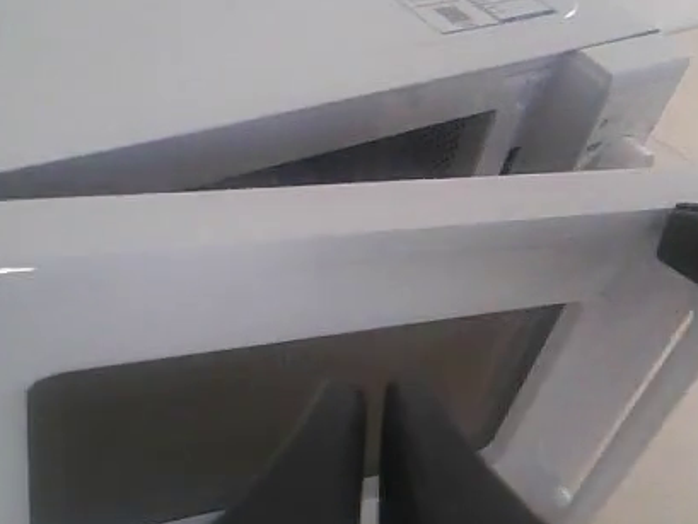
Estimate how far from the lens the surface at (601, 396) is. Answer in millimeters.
404 mm.
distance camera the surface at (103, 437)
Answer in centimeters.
31.4 cm.
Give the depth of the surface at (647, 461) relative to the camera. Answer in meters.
0.568 m.
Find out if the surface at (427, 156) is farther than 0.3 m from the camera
Yes.
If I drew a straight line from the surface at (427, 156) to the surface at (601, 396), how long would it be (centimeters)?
14.6 cm.
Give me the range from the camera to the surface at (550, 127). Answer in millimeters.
453 mm.
